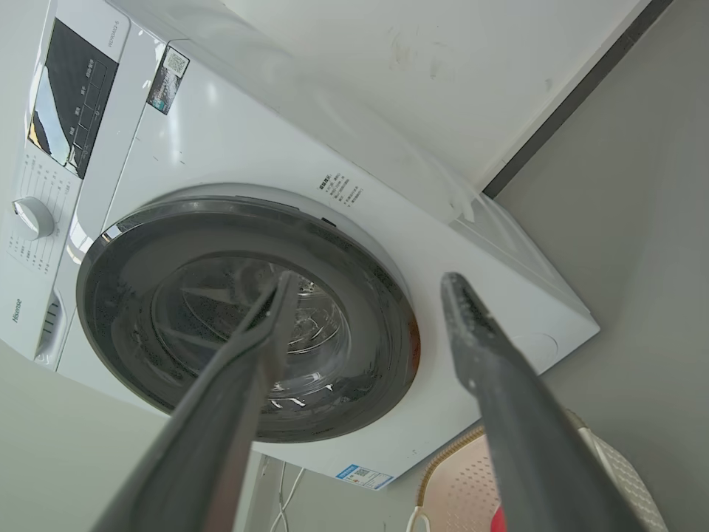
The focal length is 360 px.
> Would the spot at 395,20 be more than 45 cm from the camera in this shot?
Yes
> what is distance of the basket seen at 461,480 to the camera
59.4 cm
> In terms of depth, which comes first from the camera: the spot at 653,277 or the spot at 676,357?
The spot at 676,357
> From the camera's point of view, how much farther is the spot at 538,199 than the spot at 300,452?
16.4 cm
> Depth reading at the spot at 38,261?
52.4 cm
> Give me the depth of the spot at 603,21.
85.4 cm
